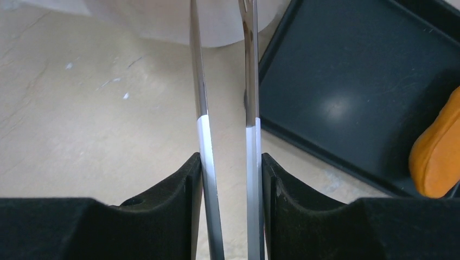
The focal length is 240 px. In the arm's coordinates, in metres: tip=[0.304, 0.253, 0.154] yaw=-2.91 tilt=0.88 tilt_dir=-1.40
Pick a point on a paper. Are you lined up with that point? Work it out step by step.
Paper: at (157, 18)
Where the gripper would land if lowered vertically: (224, 143)
Offset right in the picture: about -0.077 m
Offset up in the picture: about 0.145 m
Picture right, in the arm's axes = (cos(yaw), sin(yaw)) = (cos(-2.91), sin(-2.91)) = (-0.973, -0.230)
Picture up, in the arm's axes = (-sin(yaw), cos(yaw)) = (0.230, -0.973)
Move = offset right * picture right + offset up * picture up = -0.077 * (-0.973, -0.230) + 0.145 * (0.230, -0.973) = (0.108, -0.123) m
Goal = tip + move = (0.304, 0.253) + (0.108, -0.123) = (0.412, 0.130) m
Distance to move = sqrt(0.108^2 + (-0.123)^2) = 0.164 m
Lined up (within 0.02 m)? 0.164 >= 0.02, so no
